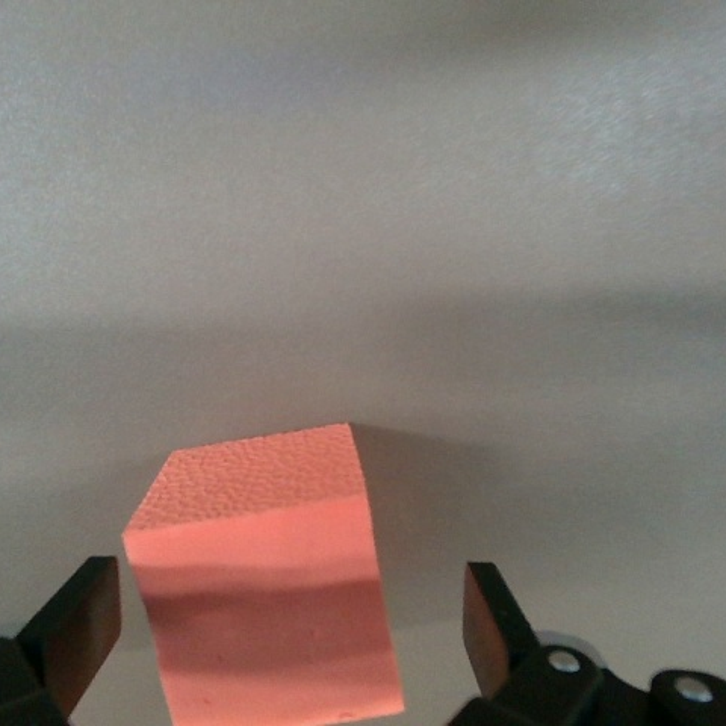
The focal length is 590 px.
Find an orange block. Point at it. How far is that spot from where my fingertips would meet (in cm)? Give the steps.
Where the fingertips would meet: pixel (293, 591), depth ≈ 16.4 cm
Orange block: pixel (266, 581), depth ≈ 13.7 cm
Ahead = object depth − fingertip depth = 13.7 − 16.4 = -2.7 cm
Right of the fingertips ≈ -0.4 cm
Down from the fingertips ≈ -1.3 cm
Distance = √(ahead² + right² + down²) = √((-2.7)² + (-0.4)² + (-1.3)²) = 3.0 cm
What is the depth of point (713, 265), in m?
0.184
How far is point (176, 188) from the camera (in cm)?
17.4
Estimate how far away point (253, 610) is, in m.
0.138
